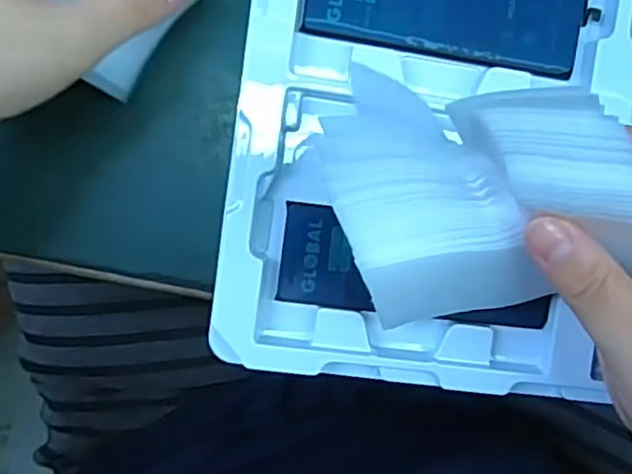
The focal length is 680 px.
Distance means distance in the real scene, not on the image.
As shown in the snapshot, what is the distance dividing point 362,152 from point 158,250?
0.132m

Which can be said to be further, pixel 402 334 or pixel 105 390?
pixel 105 390

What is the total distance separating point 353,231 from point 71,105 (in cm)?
15.7

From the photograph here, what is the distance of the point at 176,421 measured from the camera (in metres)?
0.413

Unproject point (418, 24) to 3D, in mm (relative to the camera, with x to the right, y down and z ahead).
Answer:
(40, -82, 259)

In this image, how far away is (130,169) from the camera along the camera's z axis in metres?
0.317

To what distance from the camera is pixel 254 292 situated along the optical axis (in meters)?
0.262

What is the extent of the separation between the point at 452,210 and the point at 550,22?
0.099 m

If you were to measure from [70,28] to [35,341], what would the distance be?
0.260 m

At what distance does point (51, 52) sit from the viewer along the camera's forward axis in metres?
0.243

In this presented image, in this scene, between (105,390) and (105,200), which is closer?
(105,200)

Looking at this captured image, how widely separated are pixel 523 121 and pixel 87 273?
216 mm

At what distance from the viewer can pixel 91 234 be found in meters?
0.318

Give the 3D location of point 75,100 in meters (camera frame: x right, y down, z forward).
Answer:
(-0.105, -0.061, 0.313)

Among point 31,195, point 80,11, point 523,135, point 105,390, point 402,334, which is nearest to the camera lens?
point 523,135

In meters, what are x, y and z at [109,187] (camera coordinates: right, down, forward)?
(-0.091, -0.023, 0.318)

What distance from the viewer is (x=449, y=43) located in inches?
10.22

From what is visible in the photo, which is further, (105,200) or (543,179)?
(105,200)

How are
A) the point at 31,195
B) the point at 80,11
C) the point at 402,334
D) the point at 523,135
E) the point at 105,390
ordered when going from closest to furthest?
the point at 523,135 → the point at 80,11 → the point at 402,334 → the point at 31,195 → the point at 105,390

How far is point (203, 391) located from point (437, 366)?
0.202 metres

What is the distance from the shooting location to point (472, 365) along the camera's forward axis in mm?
267

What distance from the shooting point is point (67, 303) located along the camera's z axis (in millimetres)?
434

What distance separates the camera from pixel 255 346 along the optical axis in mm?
263
